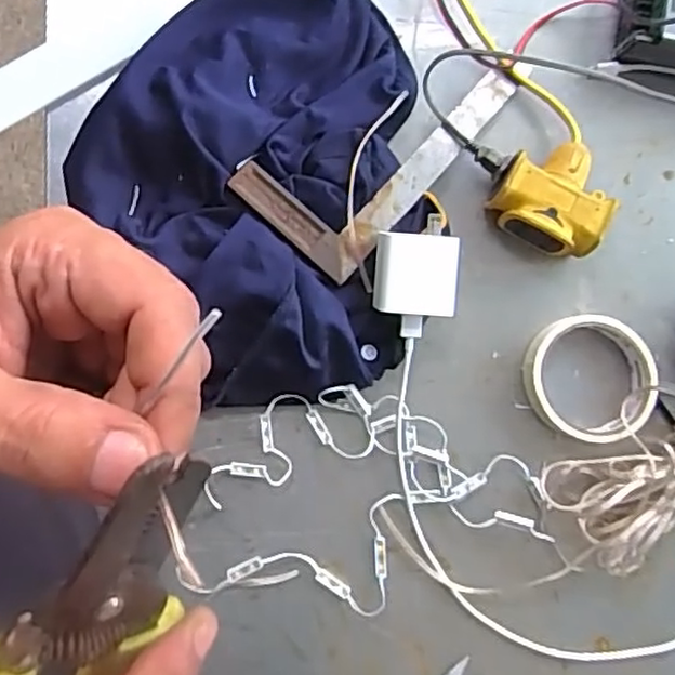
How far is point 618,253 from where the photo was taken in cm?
58.2

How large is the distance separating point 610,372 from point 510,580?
0.172m

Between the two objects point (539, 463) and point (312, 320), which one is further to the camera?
point (539, 463)

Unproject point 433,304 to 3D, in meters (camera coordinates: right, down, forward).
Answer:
(0.066, -0.026, 0.511)

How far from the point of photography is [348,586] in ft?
1.786

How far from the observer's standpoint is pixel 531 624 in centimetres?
56.0

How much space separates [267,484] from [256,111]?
28.0 centimetres

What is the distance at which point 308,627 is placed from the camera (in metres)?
0.546

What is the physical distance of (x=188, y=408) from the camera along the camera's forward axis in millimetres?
173

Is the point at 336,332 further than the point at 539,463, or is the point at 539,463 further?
the point at 539,463

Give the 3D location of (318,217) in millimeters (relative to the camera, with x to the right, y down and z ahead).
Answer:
(-15, -90, 519)

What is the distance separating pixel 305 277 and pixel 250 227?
0.185 feet

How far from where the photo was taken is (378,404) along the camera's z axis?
1.806 ft

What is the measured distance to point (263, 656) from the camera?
1.784 feet

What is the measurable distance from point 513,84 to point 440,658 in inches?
17.09

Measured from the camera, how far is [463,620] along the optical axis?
0.554 m

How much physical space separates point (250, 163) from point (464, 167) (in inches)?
6.82

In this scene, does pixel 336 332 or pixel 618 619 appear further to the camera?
pixel 618 619

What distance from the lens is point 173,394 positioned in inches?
6.69

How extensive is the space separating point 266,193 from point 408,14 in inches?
8.27

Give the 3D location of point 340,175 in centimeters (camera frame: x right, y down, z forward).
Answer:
(0.2, -12.2, 52.1)
